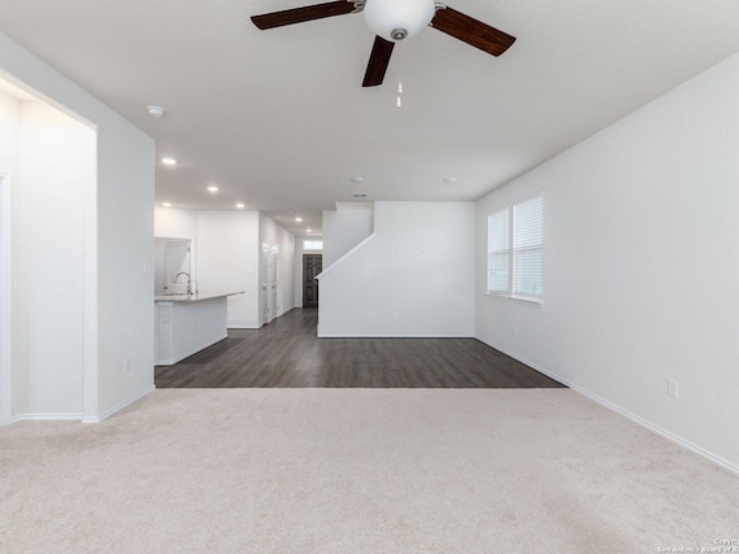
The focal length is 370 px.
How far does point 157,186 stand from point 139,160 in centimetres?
246

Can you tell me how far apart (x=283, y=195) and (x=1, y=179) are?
3906mm

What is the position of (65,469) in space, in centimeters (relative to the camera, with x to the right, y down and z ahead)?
(-188, 118, 220)

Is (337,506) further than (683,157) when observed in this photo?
No

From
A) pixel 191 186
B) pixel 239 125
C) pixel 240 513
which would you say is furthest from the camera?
pixel 191 186

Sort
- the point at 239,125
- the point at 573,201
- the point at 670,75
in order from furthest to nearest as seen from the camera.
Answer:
the point at 573,201 → the point at 239,125 → the point at 670,75

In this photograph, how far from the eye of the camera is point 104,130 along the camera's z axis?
295 cm

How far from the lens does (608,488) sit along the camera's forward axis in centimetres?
216

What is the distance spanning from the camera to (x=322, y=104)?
296 centimetres

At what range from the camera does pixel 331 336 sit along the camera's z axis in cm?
697

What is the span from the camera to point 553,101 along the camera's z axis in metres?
2.96

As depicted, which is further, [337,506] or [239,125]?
[239,125]

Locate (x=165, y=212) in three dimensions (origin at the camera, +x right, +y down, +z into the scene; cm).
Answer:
(-435, -138, 768)

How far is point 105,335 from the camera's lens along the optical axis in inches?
117

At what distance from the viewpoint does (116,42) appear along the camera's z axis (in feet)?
7.00

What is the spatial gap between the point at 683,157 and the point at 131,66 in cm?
389

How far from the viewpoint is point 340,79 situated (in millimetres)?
2589

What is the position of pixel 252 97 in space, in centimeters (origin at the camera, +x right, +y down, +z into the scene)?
(-91, -139, 284)

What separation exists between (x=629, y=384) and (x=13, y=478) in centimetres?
444

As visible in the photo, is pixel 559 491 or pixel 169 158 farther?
pixel 169 158

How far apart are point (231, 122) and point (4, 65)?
1503 mm

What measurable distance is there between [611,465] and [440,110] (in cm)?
284

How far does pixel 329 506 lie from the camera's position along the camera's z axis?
192 cm
